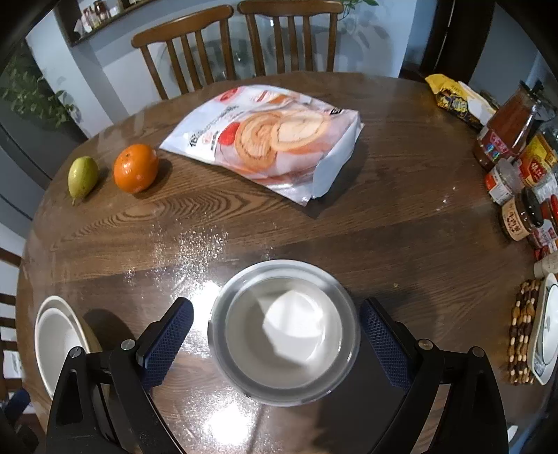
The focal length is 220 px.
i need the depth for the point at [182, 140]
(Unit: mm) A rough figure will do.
around 229mm

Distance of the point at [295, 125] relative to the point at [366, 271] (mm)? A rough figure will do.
around 141mm

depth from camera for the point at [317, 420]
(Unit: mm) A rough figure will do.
around 129mm

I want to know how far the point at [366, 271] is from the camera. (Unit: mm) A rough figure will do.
around 175mm

